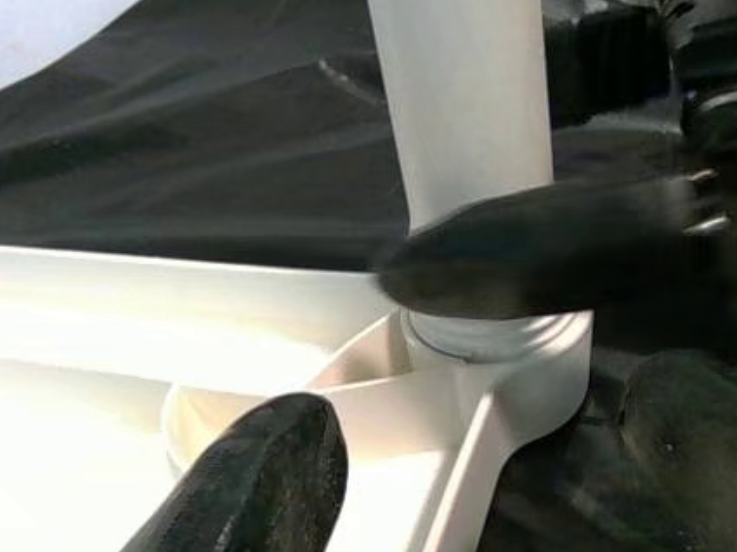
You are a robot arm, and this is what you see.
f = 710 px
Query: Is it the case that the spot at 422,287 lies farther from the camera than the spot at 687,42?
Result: yes
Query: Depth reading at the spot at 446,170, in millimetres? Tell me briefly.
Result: Looks like 169 millimeters.
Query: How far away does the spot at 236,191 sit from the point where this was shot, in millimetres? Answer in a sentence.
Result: The depth is 350 millimeters.
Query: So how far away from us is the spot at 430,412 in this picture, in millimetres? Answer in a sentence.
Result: It's roughly 191 millimeters from the lens.
